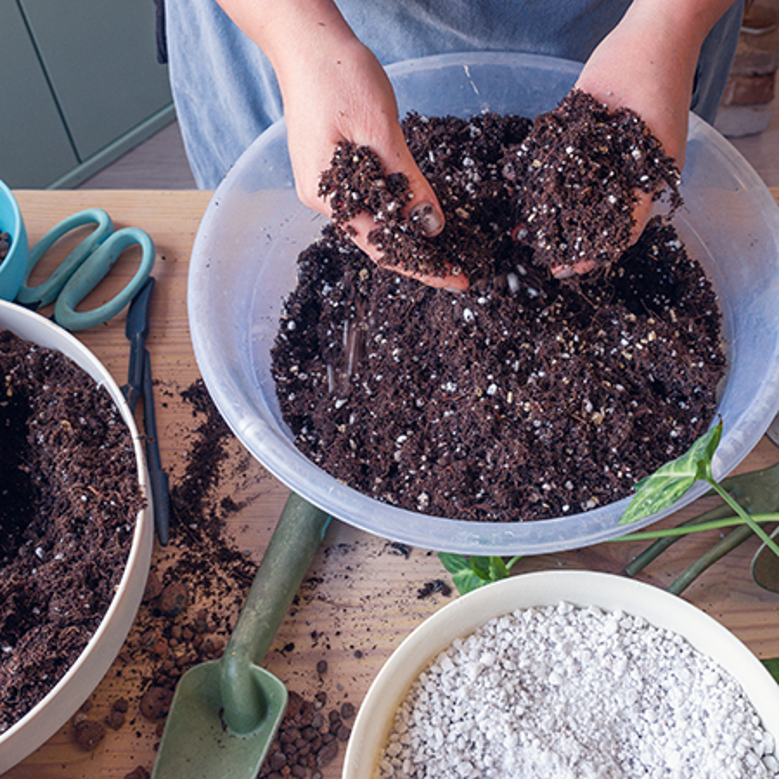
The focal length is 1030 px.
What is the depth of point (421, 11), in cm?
70.1
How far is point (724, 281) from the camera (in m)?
0.70
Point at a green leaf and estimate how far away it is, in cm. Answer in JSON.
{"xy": [674, 478], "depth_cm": 56.9}
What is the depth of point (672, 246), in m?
0.69
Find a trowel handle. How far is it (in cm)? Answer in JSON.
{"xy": [270, 596], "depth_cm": 63.0}
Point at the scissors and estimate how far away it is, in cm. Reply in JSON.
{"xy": [85, 270], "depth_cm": 76.4}
